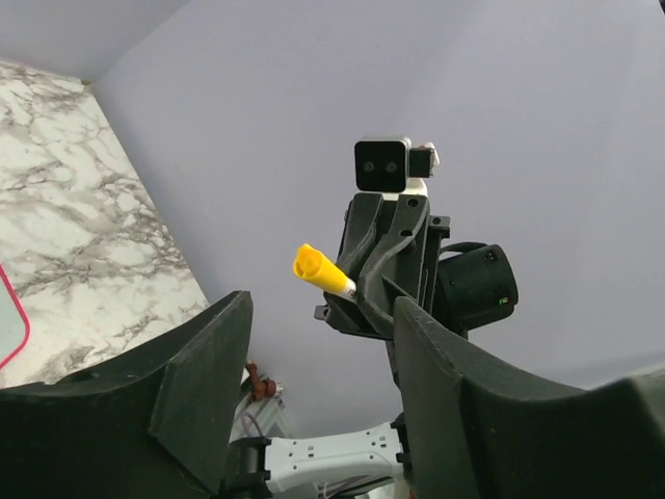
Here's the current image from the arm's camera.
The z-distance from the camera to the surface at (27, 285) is 552mm.
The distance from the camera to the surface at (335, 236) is 823mm.
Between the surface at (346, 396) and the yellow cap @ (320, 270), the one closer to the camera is the yellow cap @ (320, 270).
